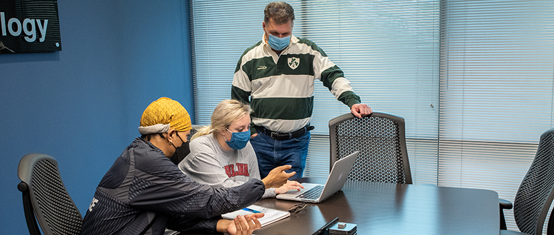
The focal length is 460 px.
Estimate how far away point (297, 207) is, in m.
1.963
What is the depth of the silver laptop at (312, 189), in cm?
212.9
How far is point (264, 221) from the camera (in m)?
1.870
